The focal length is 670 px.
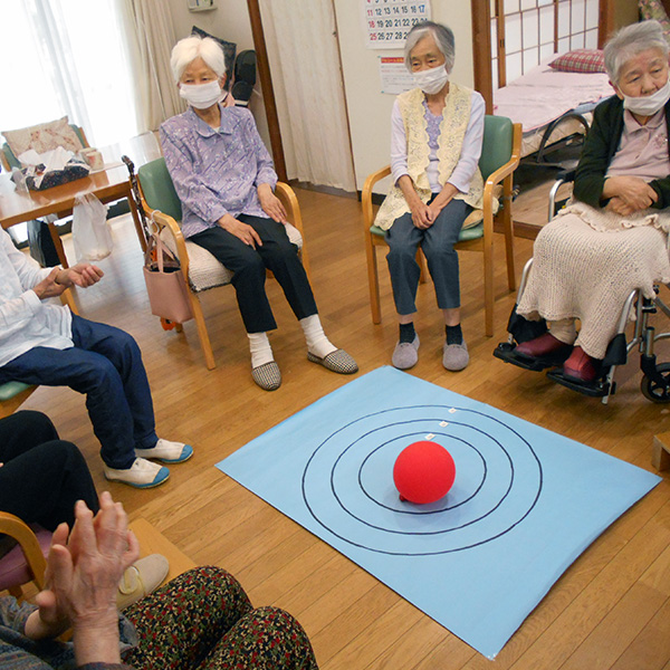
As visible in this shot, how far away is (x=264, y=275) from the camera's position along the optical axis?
271cm

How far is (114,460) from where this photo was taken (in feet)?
7.12

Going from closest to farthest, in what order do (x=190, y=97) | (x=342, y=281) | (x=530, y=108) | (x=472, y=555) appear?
(x=472, y=555)
(x=190, y=97)
(x=342, y=281)
(x=530, y=108)

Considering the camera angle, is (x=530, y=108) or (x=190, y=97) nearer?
(x=190, y=97)

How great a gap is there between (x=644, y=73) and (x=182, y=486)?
1.95 meters

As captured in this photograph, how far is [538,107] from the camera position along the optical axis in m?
4.34

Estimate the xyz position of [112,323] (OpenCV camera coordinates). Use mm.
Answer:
(-1145, -60, 3467)

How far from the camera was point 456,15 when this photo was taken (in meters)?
3.39

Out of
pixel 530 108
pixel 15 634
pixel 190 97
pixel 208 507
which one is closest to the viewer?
pixel 15 634

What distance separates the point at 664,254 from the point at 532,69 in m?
3.81

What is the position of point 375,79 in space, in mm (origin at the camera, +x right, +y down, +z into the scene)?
(246, -1541, 4074)

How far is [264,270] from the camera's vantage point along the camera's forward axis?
8.86ft

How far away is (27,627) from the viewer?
3.56 feet

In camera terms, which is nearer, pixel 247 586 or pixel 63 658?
pixel 63 658

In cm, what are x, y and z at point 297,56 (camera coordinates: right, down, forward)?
(-26, -195, 471)

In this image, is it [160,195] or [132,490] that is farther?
[160,195]

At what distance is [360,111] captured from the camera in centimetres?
431

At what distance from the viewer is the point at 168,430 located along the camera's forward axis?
8.16 ft

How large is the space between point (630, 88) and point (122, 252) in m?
3.31

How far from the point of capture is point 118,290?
385cm

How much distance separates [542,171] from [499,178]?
2186mm

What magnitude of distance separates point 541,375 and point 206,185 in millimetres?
1526

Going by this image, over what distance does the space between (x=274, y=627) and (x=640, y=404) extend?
159 cm
